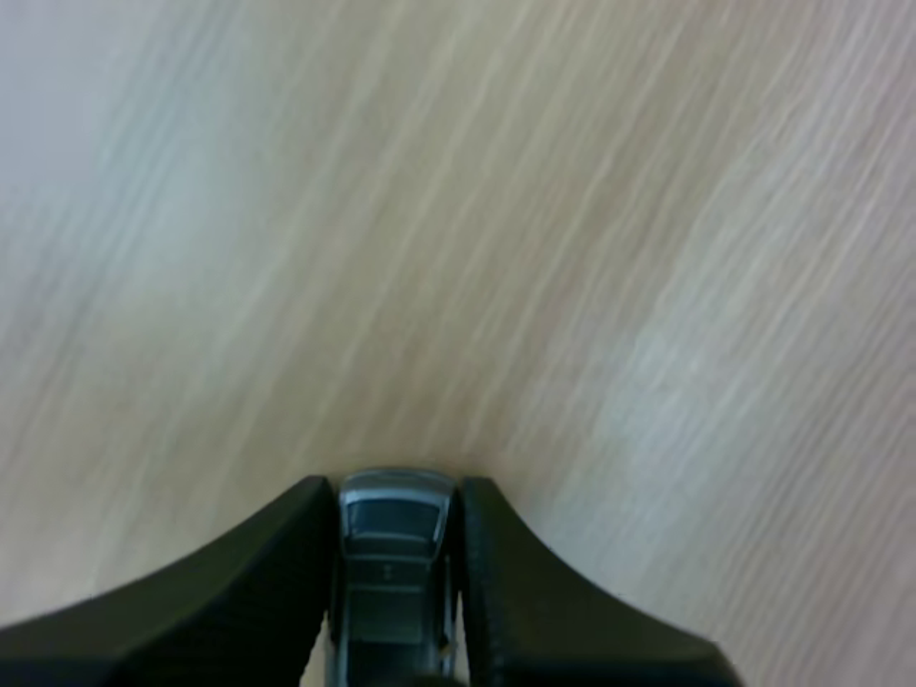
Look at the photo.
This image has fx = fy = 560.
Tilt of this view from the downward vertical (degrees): 10
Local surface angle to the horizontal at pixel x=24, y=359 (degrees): 0
